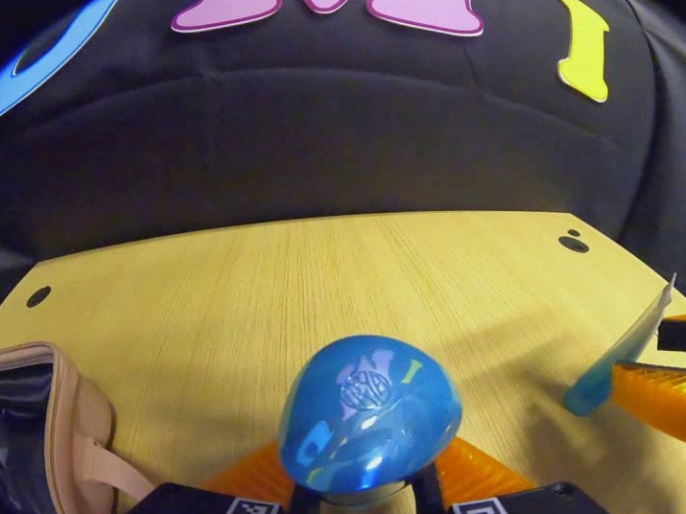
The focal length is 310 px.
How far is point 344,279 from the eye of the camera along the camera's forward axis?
1.063ft

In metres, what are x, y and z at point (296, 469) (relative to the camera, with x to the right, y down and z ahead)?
(-0.015, 0.065, 0.065)

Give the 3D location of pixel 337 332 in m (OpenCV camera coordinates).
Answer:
(-0.006, 0.073, 0.257)

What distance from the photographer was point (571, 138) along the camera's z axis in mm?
376

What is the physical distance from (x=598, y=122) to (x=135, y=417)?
2.499 feet

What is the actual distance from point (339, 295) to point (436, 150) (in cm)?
26.2

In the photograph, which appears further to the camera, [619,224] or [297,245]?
[619,224]

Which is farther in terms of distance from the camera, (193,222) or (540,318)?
(193,222)

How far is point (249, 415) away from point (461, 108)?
44.4 cm

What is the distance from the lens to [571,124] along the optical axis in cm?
35.7

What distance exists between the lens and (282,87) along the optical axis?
29.8cm

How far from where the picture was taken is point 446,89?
32.2 centimetres

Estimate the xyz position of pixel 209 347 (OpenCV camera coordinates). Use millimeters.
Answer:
(-119, 86, 242)

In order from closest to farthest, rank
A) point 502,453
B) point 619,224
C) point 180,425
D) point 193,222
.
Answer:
point 502,453 → point 180,425 → point 193,222 → point 619,224

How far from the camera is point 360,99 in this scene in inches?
12.72

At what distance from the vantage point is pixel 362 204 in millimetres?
439

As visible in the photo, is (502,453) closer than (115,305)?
Yes

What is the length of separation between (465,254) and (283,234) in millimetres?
243

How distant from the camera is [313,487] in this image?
0.06 m

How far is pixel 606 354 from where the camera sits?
132 millimetres

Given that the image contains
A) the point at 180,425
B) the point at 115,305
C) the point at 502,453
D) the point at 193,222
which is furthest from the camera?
the point at 193,222

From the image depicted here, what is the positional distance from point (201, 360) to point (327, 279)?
0.522ft

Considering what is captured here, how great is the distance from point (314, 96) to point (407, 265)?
0.25 m
